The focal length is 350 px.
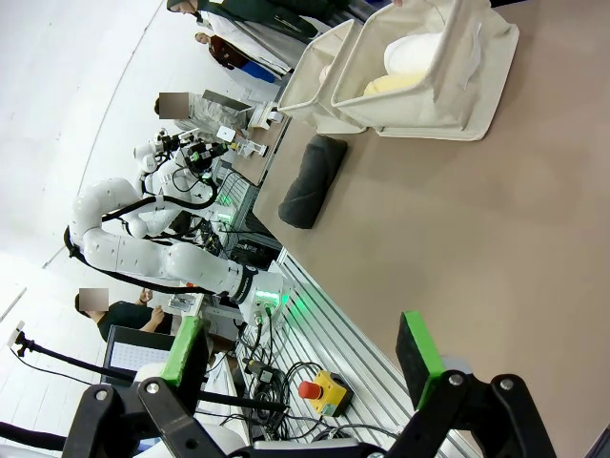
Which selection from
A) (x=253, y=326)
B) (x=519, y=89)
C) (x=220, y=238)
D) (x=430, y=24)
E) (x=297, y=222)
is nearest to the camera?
(x=519, y=89)

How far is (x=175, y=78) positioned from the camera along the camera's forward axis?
15.088 ft

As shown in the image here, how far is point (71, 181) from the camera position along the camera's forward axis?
423.7 centimetres

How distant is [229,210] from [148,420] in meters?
2.294

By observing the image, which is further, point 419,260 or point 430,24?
point 430,24

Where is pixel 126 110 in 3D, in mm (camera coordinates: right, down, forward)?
(-2652, -1852, 4395)

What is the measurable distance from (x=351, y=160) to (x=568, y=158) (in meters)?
0.475

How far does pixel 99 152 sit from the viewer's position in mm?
4345

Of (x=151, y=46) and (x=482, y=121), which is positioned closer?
(x=482, y=121)

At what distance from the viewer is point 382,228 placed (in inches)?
21.70

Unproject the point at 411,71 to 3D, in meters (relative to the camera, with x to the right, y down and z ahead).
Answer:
(0.170, -0.266, 0.498)

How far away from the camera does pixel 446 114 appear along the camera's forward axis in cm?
39.7

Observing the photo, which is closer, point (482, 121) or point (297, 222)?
point (482, 121)

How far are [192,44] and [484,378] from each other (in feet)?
18.459

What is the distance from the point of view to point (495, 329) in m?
0.321

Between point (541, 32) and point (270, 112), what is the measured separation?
219.9 cm

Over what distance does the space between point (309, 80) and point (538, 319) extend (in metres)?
0.796

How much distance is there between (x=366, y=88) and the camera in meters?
0.586

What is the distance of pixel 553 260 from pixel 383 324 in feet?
0.848

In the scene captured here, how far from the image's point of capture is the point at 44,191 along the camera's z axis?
13.364 ft

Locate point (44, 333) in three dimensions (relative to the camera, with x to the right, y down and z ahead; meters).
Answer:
(-2.578, 0.962, 2.609)

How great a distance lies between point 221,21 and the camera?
183.0cm

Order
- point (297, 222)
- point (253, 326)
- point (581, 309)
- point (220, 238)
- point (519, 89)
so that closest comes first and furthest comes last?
point (581, 309) → point (519, 89) → point (297, 222) → point (253, 326) → point (220, 238)
